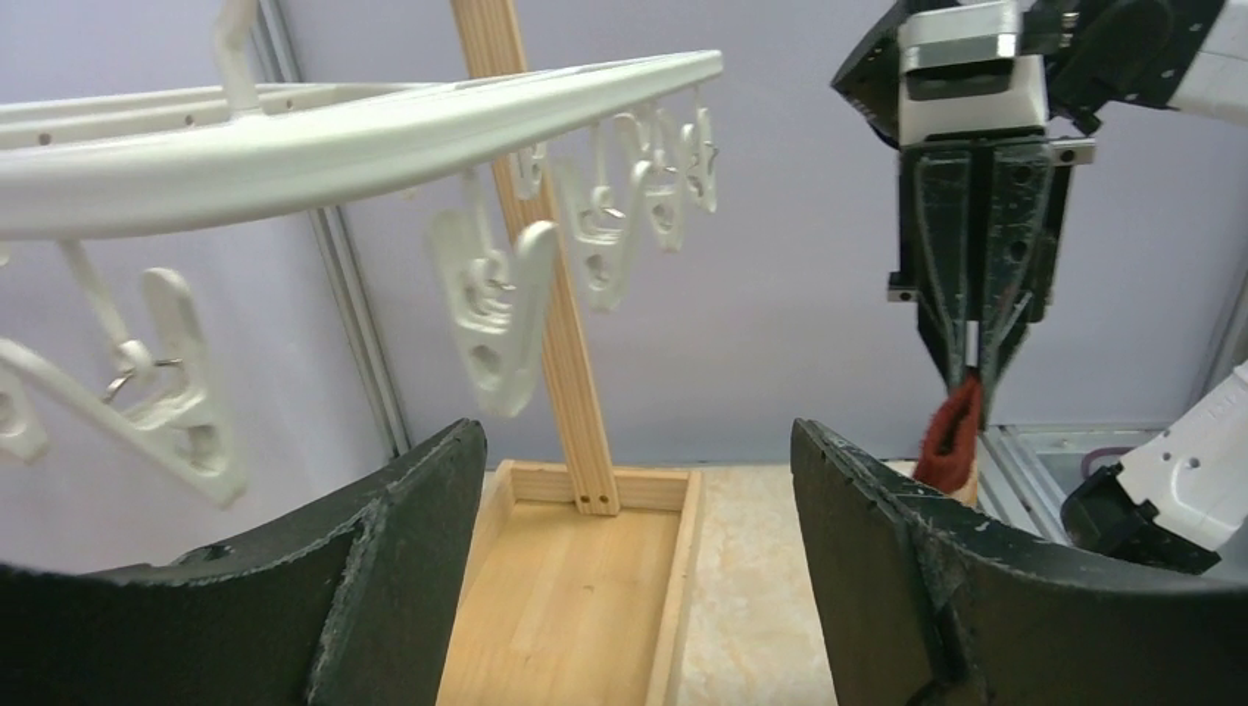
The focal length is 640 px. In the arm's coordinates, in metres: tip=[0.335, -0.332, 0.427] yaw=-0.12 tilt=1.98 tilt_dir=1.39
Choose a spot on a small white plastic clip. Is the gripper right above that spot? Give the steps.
Small white plastic clip: pixel (501, 327)
Spot straight below the gripper: below the image
Error right in the image ~ -0.031 m
Error up in the image ~ 0.019 m
Image right, in the arm's axes = (cos(yaw), sin(yaw)) = (cos(-0.12), sin(-0.12)) = (0.993, -0.120)
Image up, in the arm's axes = (-sin(yaw), cos(yaw)) = (0.120, 0.993)
Move = error right * image right + error up * image up = -0.031 * (0.993, -0.120) + 0.019 * (0.120, 0.993) = (-0.029, 0.023) m
Target = tip + move = (0.335, -0.332) + (-0.029, 0.023) = (0.306, -0.309) m
Distance to move = sqrt((-0.029)**2 + 0.023**2) = 0.037 m
Lined up (within 0.02 m)? 0.037 >= 0.02, so no
